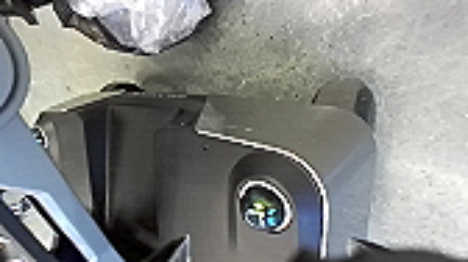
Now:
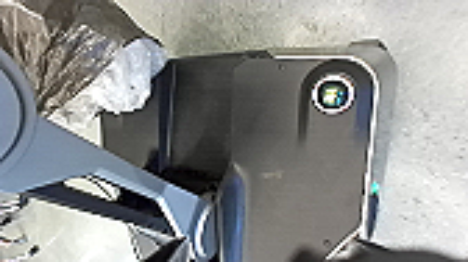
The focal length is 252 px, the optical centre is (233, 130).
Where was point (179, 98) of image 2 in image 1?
[116, 149]
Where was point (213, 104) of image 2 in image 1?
[147, 165]
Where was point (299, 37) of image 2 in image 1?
[268, 63]
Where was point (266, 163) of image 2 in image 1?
out of view
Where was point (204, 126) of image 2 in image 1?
[140, 190]
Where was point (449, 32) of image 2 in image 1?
[465, 70]
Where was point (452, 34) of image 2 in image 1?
out of view
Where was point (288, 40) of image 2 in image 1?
[255, 66]
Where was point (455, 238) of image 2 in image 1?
out of view
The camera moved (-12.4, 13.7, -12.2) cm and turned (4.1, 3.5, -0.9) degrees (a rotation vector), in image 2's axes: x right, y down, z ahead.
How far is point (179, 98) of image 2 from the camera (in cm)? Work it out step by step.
Match in image 1: (116, 149)
Lens distortion: small
Without the rotation = (116, 149) rotated by (-4.1, -3.5, 0.9) degrees = (95, 166)
Shift in x = 95 - 179 = -84 px
Pixels from centre = 95 - 233 = -138 px
Depth = (focal length * move right - pixels from centre * move ahead) / shift = (252 * (-12.4) - (-138) * (-12.2)) / (-84) = (-3124.8 - 1683.6) / (-84) = -4808.4 / (-84) = 57.2 cm
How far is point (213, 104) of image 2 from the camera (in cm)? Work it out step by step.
Match in image 1: (147, 165)
Lens distortion: small
Without the rotation = (147, 165) rotated by (-4.1, -3.5, 0.9) degrees = (127, 183)
Shift in x = 127 - 213 = -86 px
Pixels from centre = 127 - 233 = -106 px
Depth = (focal length * move right - pixels from centre * move ahead) / shift = (252 * (-12.4) - (-106) * (-12.2)) / (-86) = (-3124.8 - 1293.2) / (-86) = -4418 / (-86) = 51.4 cm
